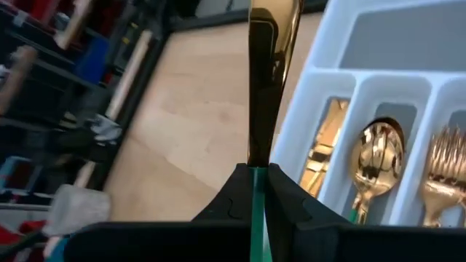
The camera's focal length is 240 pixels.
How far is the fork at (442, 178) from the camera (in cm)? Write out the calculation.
Physical size ≈ 6.7 cm
Edges: (442, 129), (442, 211)
Apparent size = 211 − 129 = 82 px
Distance = focal length × physical size ÷ apparent size = 240 × 6.7 ÷ 82 = 19.6 cm
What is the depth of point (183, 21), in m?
0.588
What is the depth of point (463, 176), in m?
0.178
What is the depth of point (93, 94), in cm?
248.1
